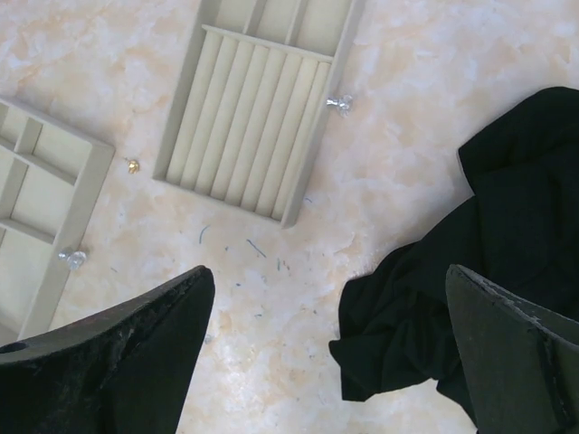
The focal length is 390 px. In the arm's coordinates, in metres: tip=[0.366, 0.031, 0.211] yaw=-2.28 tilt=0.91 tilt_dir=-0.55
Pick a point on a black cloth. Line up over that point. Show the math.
Black cloth: pixel (571, 244)
Going straight down, the gripper lands at: (376, 247)
Error right in the picture ≈ 0.141 m
Error up in the picture ≈ 0.006 m
Picture right, in the arm's axes = (cos(yaw), sin(yaw)) = (cos(-2.28), sin(-2.28)) = (-0.651, -0.759)
Picture up, in the arm's axes = (-sin(yaw), cos(yaw)) = (0.759, -0.651)
Move = error right · picture right + error up · picture up = 0.141 · (-0.651, -0.759) + 0.006 · (0.759, -0.651) = (-0.087, -0.111) m
Target = tip + move = (0.366, 0.031) + (-0.087, -0.111) = (0.279, -0.080) m
Length of the move = √((-0.087)² + (-0.111)²) = 0.141 m
Lined up before the move (within 0.02 m)? 0.141 ≥ 0.02, so no
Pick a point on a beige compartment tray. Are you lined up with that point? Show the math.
Beige compartment tray: pixel (19, 208)
Going straight down, the gripper lands at: (376, 247)
Error right in the picture ≈ -0.373 m
Error up in the picture ≈ 0.034 m
Picture right, in the arm's axes = (cos(yaw), sin(yaw)) = (cos(-2.28), sin(-2.28)) = (-0.651, -0.759)
Picture up, in the arm's axes = (-sin(yaw), cos(yaw)) = (0.759, -0.651)
Move = error right · picture right + error up · picture up = -0.373 · (-0.651, -0.759) + 0.034 · (0.759, -0.651) = (0.269, 0.261) m
Target = tip + move = (0.366, 0.031) + (0.269, 0.261) = (0.635, 0.292) m
Length of the move = √(0.269² + 0.261²) = 0.375 m
Lined up (within 0.02 m)? 0.375 ≥ 0.02, so no
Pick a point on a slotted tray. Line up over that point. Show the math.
Slotted tray: pixel (254, 99)
Going straight down, the gripper lands at: (376, 247)
Error right in the picture ≈ -0.105 m
Error up in the picture ≈ 0.129 m
Picture right, in the arm's axes = (cos(yaw), sin(yaw)) = (cos(-2.28), sin(-2.28)) = (-0.651, -0.759)
Picture up, in the arm's axes = (-sin(yaw), cos(yaw)) = (0.759, -0.651)
Move = error right · picture right + error up · picture up = -0.105 · (-0.651, -0.759) + 0.129 · (0.759, -0.651) = (0.166, -0.004) m
Target = tip + move = (0.366, 0.031) + (0.166, -0.004) = (0.532, 0.027) m
Length of the move = √(0.166² + (-0.004)²) = 0.166 m
Lined up before the move (within 0.02 m)? 0.166 ≥ 0.02, so no
